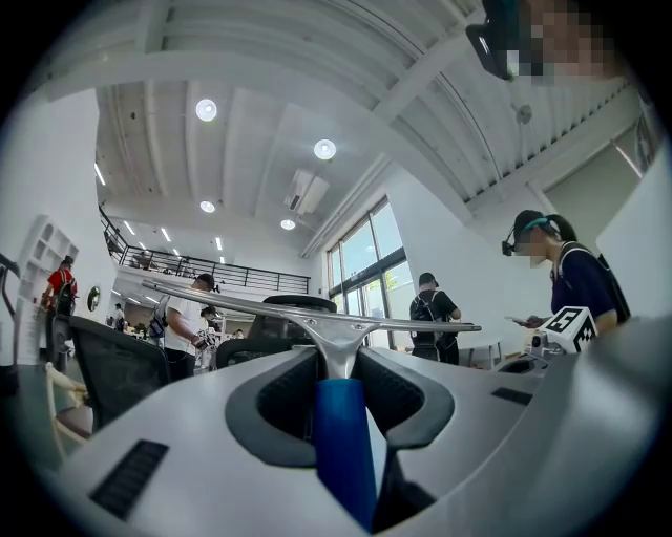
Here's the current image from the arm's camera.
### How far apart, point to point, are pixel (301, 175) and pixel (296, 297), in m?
Around 4.53 m, point to point.

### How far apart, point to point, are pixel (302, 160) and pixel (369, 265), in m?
Around 3.56 m, point to point.

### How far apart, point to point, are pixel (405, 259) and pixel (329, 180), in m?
Around 3.31 m, point to point.

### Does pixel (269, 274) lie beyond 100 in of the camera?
Yes.

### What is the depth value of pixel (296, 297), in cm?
Pixel (296, 297) sits about 50 cm away.

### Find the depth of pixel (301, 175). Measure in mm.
Approximately 4001 mm.

